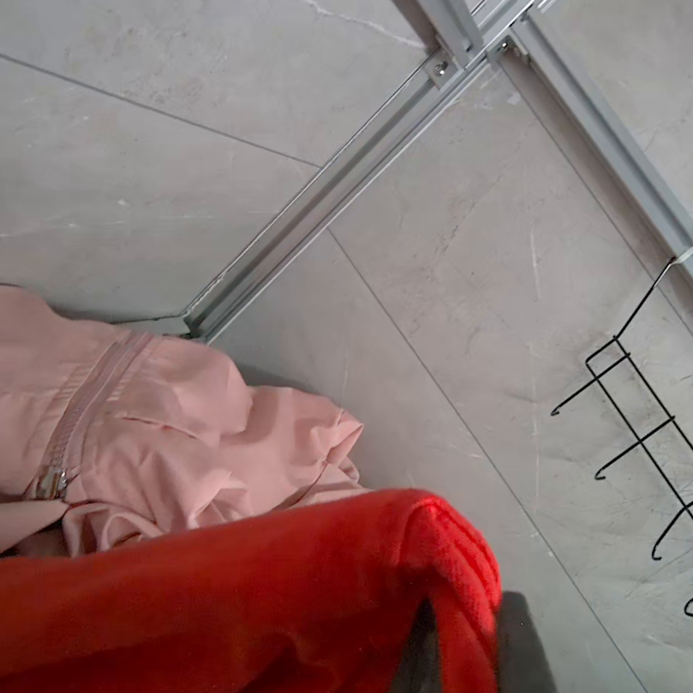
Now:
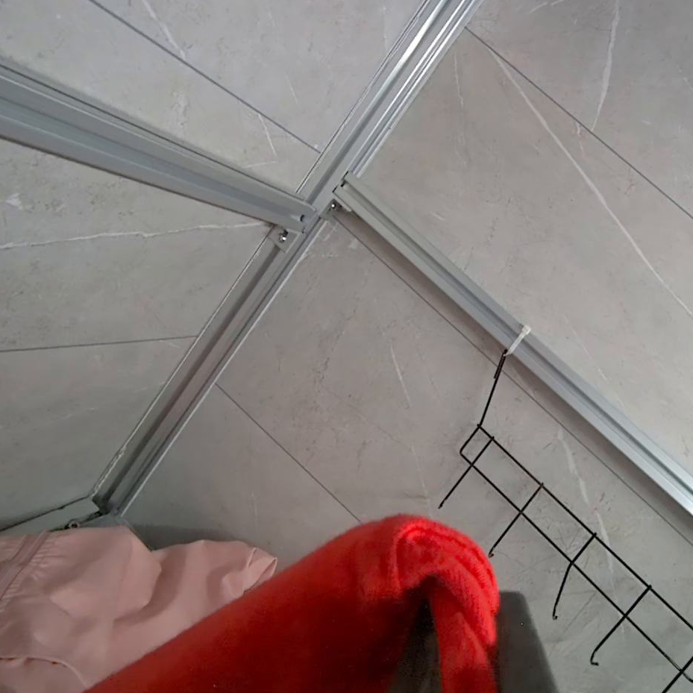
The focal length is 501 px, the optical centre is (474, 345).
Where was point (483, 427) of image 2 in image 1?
[619, 340]
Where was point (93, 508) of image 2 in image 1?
[184, 328]
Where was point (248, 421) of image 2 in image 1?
[355, 275]
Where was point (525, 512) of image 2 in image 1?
[644, 443]
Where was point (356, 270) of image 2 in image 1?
[512, 130]
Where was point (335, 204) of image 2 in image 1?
[508, 42]
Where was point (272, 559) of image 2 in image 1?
[359, 425]
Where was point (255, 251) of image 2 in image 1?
[405, 81]
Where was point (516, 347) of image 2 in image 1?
[689, 256]
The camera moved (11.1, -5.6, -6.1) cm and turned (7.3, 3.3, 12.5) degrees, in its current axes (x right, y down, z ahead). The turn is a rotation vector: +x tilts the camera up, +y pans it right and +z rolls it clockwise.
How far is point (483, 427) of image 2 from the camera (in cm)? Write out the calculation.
Match in image 1: (619, 340)
Lens distortion: small
With the camera's turn undone = (619, 340) rotated by (-7.3, -3.3, -12.5) degrees = (591, 375)
Parallax in x = 591 - 483 = 108 px
Pixels from centre = 591 - 474 = 117 px
Depth = (focal length * move right - pixels from centre * move ahead) / parallax = (501 * 11.1 - 117 * (-6.1)) / 108 = (5561.1 - (-713.7)) / 108 = 6274.8 / 108 = 58.1 cm
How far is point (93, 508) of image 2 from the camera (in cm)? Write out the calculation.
Match in image 1: (184, 328)
Lens distortion: small, but non-square pixels can throw off triangulation
Estimated depth ~ 61.2 cm
